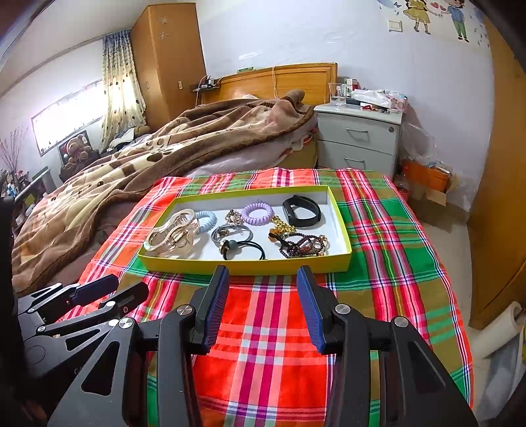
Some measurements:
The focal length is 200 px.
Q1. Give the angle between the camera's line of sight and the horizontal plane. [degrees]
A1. 37 deg

